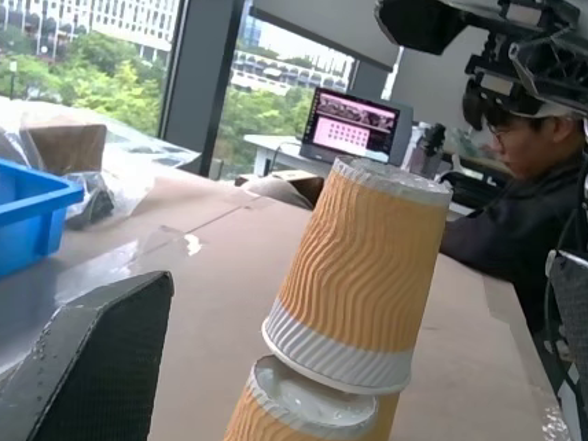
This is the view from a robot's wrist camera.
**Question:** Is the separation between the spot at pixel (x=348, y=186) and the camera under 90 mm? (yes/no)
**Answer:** No

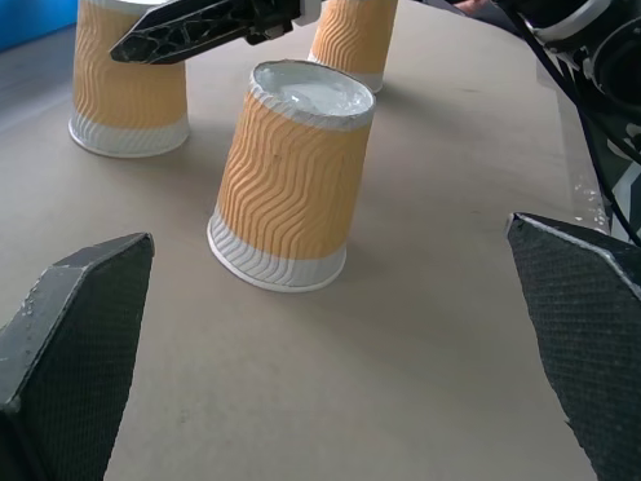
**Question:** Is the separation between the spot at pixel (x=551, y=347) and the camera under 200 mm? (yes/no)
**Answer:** Yes

